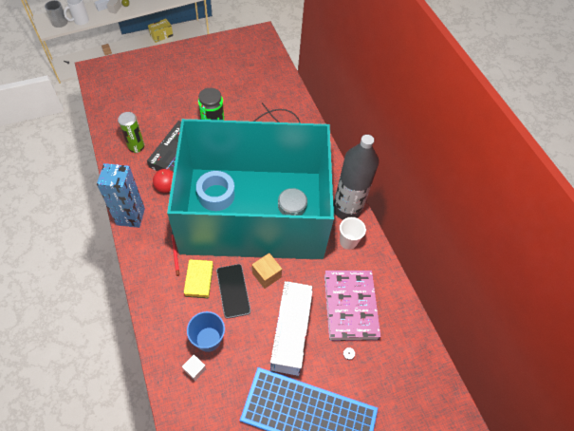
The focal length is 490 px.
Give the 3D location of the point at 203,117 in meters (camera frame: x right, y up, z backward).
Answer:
(-0.256, 0.300, -1.503)

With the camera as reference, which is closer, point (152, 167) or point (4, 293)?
point (152, 167)

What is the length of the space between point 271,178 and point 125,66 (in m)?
0.701

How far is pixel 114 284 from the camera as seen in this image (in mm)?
1987

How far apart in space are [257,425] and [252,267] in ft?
1.281

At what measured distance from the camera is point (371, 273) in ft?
4.348

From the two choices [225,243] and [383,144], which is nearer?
[225,243]

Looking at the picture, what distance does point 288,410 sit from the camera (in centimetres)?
114.5

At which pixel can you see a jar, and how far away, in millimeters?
(211, 104), 1453 millimeters

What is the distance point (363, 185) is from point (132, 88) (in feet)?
2.940

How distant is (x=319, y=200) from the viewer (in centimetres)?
147.0

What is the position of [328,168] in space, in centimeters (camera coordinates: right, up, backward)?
(10.7, 12.0, -126.7)

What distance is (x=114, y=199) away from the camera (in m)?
1.275

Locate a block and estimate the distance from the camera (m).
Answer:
[194,367], 1.160 m

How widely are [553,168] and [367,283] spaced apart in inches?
20.96

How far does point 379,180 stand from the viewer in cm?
169.1

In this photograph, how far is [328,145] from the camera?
130.2cm

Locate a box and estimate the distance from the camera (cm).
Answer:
[121,195], 125.2 cm

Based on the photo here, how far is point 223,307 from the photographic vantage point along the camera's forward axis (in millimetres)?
1275

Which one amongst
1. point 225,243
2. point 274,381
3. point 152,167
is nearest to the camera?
point 274,381
